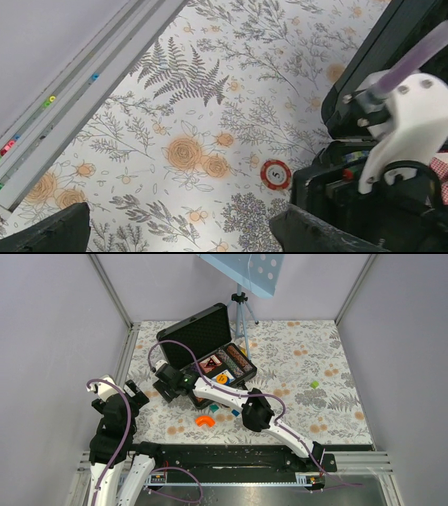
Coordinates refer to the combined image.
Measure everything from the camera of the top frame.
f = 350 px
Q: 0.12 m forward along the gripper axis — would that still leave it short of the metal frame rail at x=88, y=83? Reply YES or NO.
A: YES
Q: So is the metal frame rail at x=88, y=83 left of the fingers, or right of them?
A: left
